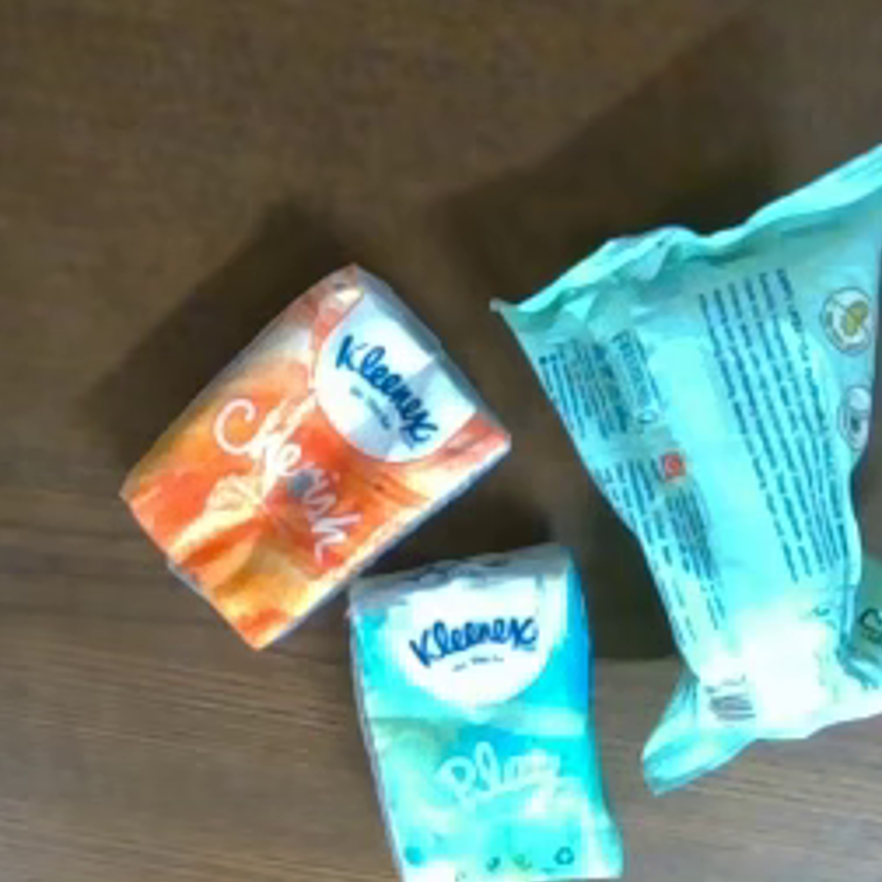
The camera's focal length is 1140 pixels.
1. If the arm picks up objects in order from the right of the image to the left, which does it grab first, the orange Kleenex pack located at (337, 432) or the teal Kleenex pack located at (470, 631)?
The teal Kleenex pack.
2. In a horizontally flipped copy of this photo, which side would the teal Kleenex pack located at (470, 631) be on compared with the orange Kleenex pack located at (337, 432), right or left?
Left.
